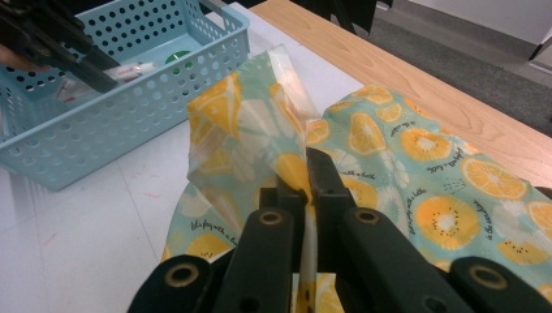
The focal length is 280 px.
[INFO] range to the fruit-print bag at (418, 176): 26.6 centimetres
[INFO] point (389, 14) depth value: 161.8 centimetres
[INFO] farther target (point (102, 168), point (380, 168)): Point (102, 168)
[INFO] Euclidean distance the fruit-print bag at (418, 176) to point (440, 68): 128.3 centimetres
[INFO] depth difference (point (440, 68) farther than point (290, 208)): 122.0 centimetres
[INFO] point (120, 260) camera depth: 25.7 centimetres
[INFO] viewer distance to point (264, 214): 7.2 centimetres
